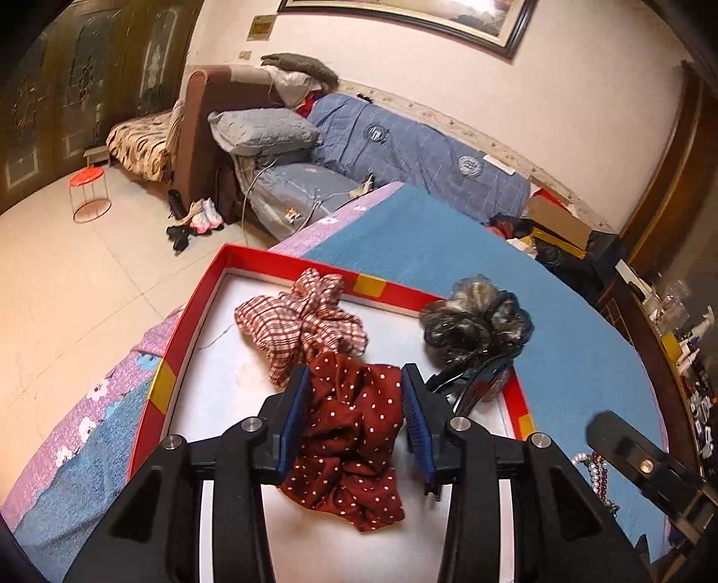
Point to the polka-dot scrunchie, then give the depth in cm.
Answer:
(350, 444), 11.5 cm

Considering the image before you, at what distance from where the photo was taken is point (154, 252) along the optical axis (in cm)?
120.0

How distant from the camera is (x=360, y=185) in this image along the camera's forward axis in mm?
1458

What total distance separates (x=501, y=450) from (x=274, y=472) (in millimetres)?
67

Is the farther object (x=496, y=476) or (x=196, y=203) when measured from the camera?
(x=196, y=203)

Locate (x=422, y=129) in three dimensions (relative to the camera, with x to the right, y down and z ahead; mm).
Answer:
(389, -1015, 1385)

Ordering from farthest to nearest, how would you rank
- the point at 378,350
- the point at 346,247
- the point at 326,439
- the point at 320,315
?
the point at 346,247 > the point at 378,350 > the point at 320,315 > the point at 326,439

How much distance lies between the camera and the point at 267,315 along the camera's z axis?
15.8 cm

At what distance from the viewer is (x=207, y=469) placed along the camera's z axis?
6.1cm

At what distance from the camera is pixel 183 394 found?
5.37 inches

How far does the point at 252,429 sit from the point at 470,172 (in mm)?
1597

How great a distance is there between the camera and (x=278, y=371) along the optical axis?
0.154 m

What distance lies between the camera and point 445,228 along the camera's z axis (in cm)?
46.5

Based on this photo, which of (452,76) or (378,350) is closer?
(378,350)

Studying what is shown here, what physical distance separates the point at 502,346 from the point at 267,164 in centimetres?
144.5

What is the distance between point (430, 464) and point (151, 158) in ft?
6.956

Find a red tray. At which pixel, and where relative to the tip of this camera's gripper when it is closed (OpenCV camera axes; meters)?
[189, 328], offset (-0.105, -0.017, 0.020)

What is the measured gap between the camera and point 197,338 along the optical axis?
164mm

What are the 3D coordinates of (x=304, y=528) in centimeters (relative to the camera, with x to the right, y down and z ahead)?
(-2.8, 12.1, 10.7)
